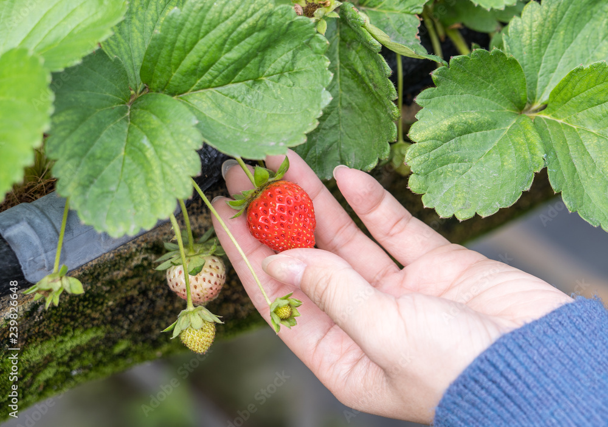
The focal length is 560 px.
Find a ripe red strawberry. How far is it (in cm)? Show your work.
Pixel: (278, 210)
Endpoints: (253, 171), (306, 247)
Span in the image = sqrt((306 - 253)^2 + (247 - 171)^2) = 93 px
Actual span ≈ 4.0 cm
Distance = focal length * actual span / span in the image = 560 * 4.0 / 93 = 24.1 cm
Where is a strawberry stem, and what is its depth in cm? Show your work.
Pixel: (232, 239)
Endpoints: (193, 179), (271, 303)
Span in the image = sqrt((271 - 193)^2 + (303 - 179)^2) = 146 px
Actual span ≈ 5.9 cm
Distance = focal length * actual span / span in the image = 560 * 5.9 / 146 = 22.6 cm
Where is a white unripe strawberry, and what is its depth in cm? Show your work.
Pixel: (199, 281)
Endpoints: (169, 286), (225, 275)
Span in the image = sqrt((225 - 169)^2 + (286 - 275)^2) = 57 px
Actual span ≈ 2.7 cm
Distance = focal length * actual span / span in the image = 560 * 2.7 / 57 = 26.5 cm
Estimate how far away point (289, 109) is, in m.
0.219
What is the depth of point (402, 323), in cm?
21.6
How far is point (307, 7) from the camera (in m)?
0.243
